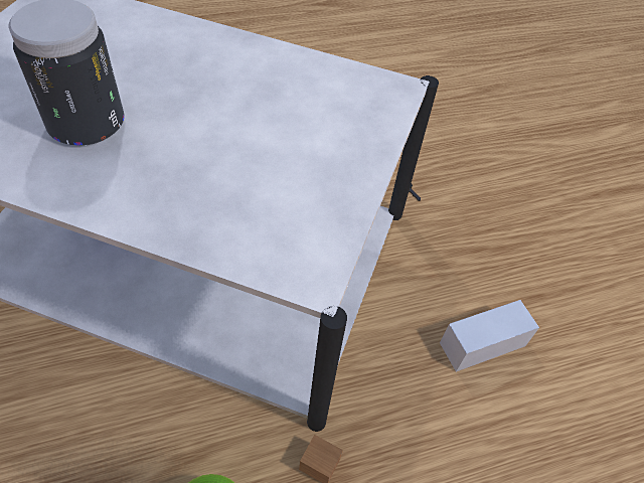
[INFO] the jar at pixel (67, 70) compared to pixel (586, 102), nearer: jar at pixel (67, 70)
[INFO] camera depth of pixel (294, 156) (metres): 0.551
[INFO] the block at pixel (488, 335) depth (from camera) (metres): 0.654
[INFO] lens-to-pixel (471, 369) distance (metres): 0.680
